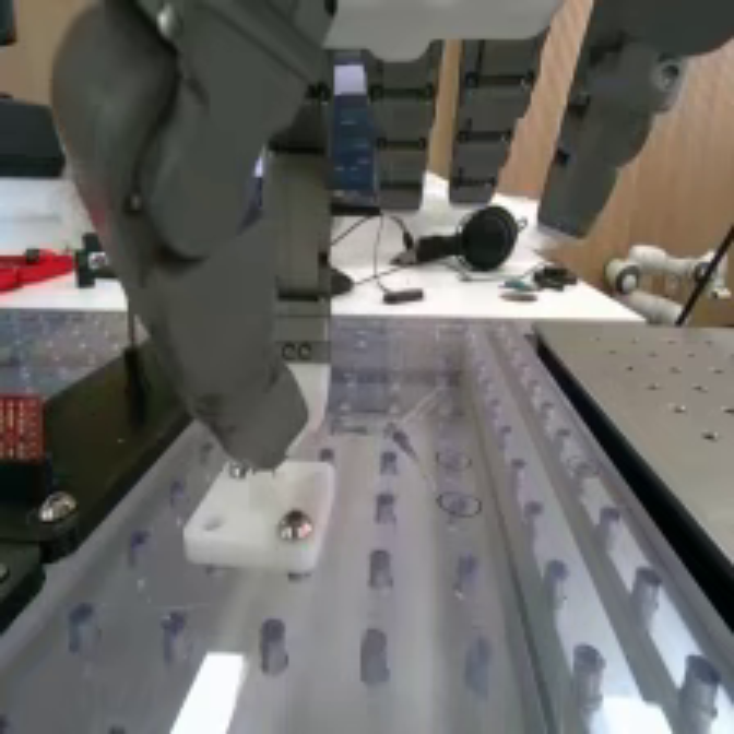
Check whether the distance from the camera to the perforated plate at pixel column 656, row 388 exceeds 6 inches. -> Yes.
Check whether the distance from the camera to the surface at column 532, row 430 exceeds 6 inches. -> Yes.
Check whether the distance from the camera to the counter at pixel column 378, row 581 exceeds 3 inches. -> Yes.
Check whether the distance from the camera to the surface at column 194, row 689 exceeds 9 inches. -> No.
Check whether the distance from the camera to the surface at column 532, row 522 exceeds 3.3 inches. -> Yes.
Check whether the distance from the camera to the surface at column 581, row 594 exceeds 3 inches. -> Yes.
